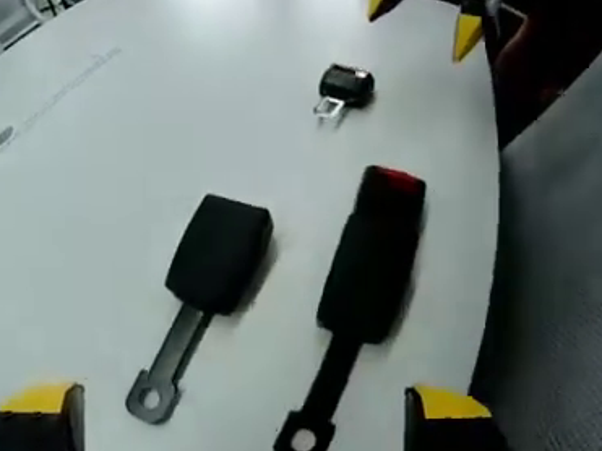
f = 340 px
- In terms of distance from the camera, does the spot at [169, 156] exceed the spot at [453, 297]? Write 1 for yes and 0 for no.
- 1
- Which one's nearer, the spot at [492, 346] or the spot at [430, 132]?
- The spot at [492, 346].
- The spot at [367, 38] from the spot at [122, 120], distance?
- 14.0 inches.
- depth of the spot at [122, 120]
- 13.2 inches.
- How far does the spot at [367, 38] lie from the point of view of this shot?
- 17.4 inches.
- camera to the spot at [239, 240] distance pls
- 8.7 inches.
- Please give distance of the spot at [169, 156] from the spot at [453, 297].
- 10.7 inches.
